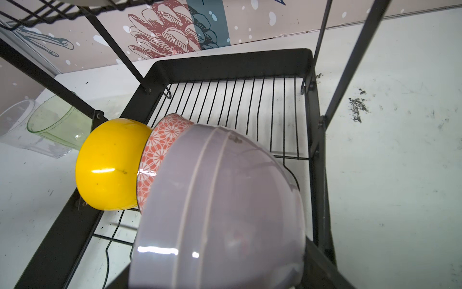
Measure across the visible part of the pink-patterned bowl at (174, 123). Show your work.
Physical size ≈ 7.9 cm
Opposite edges: (136, 190), (179, 115)
Size in pixels = √((179 − 136)² + (190 − 115)²) = 86 px
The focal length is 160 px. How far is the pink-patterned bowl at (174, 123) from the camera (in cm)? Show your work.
Distance from the camera = focal length × physical size / size in pixels = 160 × 7.9 / 86 = 14.7 cm
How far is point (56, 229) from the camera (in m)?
0.184
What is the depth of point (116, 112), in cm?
37.8
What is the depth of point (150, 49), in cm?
48.4
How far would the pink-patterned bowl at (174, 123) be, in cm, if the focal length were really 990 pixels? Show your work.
Distance from the camera = focal length × physical size / size in pixels = 990 × 7.9 / 86 = 90.9 cm
